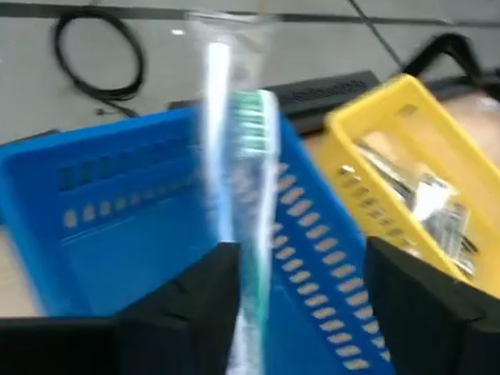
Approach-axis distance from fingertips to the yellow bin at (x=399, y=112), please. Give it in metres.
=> about 0.163 m
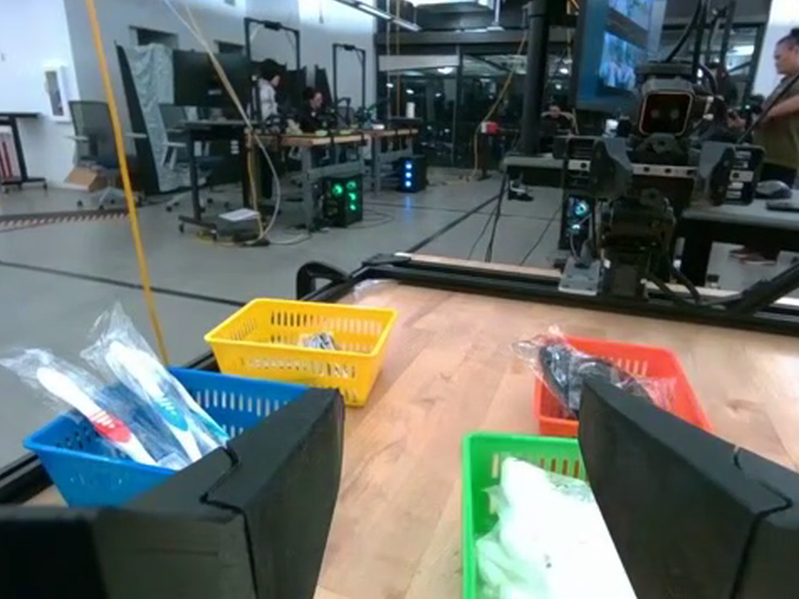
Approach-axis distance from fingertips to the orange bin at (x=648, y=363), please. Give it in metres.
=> about 0.318 m
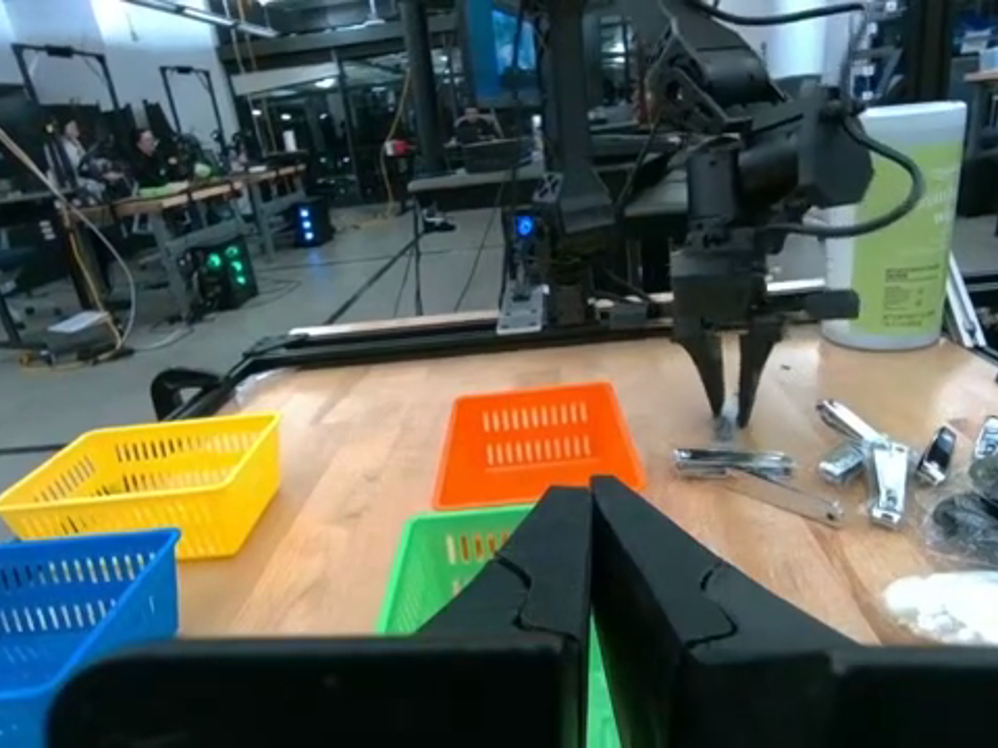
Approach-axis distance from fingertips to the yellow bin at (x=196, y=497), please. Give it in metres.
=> about 0.258 m
